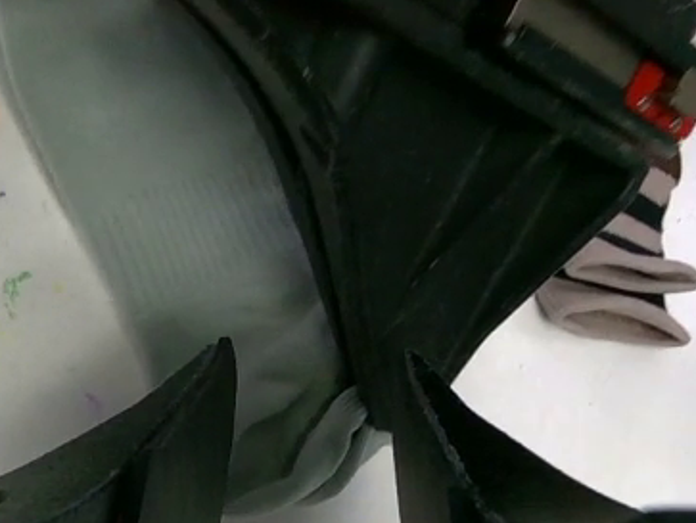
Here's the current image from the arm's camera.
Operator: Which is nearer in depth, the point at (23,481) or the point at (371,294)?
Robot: the point at (23,481)
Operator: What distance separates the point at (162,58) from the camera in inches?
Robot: 7.2 inches
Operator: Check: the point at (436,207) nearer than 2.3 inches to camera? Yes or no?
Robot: no
